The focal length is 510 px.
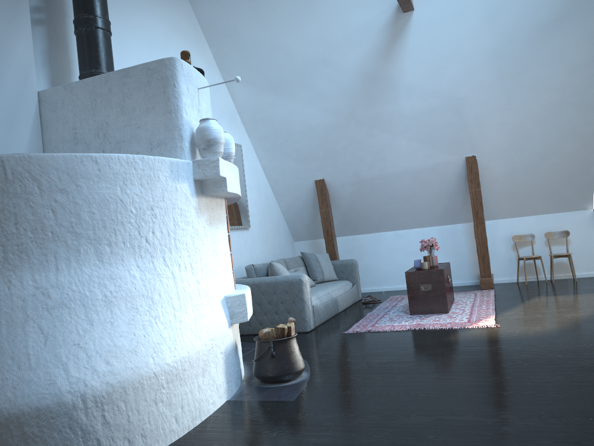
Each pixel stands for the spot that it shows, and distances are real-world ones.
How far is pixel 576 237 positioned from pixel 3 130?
23.6ft

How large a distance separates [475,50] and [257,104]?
2934mm

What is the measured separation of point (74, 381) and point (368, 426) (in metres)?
1.44

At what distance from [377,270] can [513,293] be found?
2325 millimetres

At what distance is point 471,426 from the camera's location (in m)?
2.49

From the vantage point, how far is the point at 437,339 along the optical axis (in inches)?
175

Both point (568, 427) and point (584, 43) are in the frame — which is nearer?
point (568, 427)

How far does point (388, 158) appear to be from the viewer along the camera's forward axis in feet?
24.3

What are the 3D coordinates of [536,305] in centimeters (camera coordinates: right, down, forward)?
(259, 89, 555)

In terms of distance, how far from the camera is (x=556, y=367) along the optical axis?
328 cm

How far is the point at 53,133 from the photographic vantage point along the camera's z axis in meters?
3.80

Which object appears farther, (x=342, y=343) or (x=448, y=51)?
(x=448, y=51)

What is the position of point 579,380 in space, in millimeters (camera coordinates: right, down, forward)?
(1639, 911, 2987)

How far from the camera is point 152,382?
104 inches

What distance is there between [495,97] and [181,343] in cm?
529

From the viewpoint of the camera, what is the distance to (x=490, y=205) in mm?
7594

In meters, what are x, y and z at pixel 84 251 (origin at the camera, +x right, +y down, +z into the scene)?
(-1.14, 0.15, 2.76)

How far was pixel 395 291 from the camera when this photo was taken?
816 centimetres

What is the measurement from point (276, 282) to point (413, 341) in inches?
66.1

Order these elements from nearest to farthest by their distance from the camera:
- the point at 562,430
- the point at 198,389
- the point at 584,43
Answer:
the point at 562,430, the point at 198,389, the point at 584,43

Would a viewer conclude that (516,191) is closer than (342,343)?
No

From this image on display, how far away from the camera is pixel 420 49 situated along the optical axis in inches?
247

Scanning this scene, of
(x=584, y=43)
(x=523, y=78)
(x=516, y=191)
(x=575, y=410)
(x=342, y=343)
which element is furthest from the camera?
(x=516, y=191)
